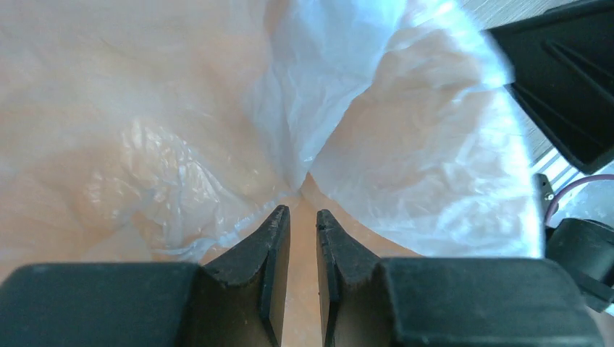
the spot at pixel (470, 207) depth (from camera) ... 11cm
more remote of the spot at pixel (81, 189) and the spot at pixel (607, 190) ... the spot at pixel (607, 190)
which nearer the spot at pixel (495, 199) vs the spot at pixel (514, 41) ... the spot at pixel (495, 199)
